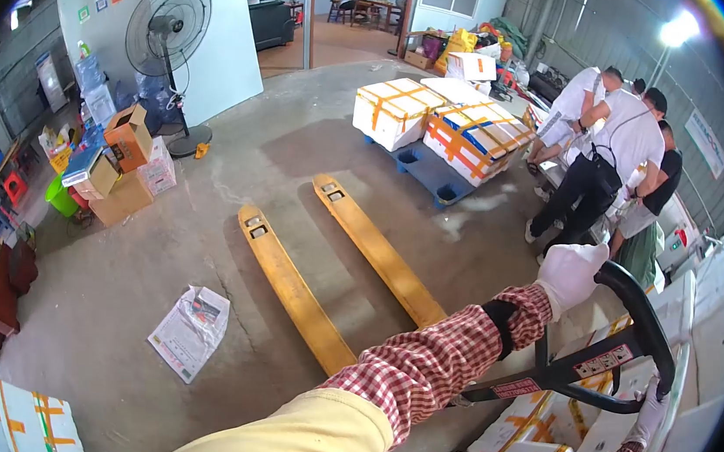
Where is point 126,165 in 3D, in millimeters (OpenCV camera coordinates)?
(-1575, -450, 1261)

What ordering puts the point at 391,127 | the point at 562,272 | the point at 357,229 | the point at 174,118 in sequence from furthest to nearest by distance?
the point at 174,118
the point at 391,127
the point at 357,229
the point at 562,272

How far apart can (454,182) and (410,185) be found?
0.341 metres

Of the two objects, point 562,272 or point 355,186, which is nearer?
point 562,272

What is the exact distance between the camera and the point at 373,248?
4.822 feet

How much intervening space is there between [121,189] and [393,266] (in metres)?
1.934

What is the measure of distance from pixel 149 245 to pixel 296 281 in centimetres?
104.2

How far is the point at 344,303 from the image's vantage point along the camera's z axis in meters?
1.417

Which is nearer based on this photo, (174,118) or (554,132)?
(554,132)

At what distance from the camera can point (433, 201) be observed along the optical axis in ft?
6.028

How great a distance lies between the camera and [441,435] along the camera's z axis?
101.6 cm

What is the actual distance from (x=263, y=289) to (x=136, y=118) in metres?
1.444

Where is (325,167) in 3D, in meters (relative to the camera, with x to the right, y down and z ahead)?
(-0.268, -0.445, 1.978)

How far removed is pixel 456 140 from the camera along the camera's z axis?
1.820m

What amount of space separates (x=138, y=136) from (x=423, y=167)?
6.843 feet

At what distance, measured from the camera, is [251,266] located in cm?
137.0

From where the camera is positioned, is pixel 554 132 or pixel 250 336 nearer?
pixel 250 336

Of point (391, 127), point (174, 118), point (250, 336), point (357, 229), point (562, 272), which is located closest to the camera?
point (562, 272)

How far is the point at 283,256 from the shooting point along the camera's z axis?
1.358m

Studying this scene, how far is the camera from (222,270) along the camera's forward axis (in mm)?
1340

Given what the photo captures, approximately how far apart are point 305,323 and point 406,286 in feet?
1.838

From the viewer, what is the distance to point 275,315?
1235 mm

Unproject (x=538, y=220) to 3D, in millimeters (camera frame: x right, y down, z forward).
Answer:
(1447, -69, 1863)
